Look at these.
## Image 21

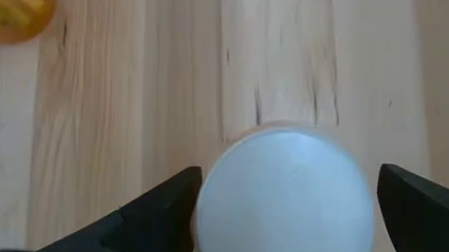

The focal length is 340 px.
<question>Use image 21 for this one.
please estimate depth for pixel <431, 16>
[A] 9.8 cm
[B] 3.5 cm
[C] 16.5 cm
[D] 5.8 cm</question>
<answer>[C]</answer>
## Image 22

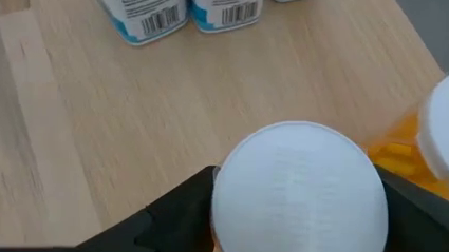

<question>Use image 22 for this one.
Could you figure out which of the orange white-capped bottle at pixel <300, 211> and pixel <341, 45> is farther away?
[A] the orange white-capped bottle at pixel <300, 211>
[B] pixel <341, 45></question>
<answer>[B]</answer>
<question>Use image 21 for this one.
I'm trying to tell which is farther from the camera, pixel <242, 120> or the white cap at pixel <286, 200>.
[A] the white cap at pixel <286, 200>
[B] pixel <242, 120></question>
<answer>[B]</answer>
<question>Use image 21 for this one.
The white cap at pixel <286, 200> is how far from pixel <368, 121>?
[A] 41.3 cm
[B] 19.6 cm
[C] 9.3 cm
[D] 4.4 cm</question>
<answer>[C]</answer>
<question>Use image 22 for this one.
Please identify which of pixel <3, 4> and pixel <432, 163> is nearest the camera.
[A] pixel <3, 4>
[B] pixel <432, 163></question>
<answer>[B]</answer>
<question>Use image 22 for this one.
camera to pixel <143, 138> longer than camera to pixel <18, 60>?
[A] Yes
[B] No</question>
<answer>[B]</answer>
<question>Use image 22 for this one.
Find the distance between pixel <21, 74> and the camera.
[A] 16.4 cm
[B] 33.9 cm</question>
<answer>[B]</answer>
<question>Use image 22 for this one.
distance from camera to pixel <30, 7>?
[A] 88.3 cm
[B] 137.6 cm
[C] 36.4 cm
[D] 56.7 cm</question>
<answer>[C]</answer>
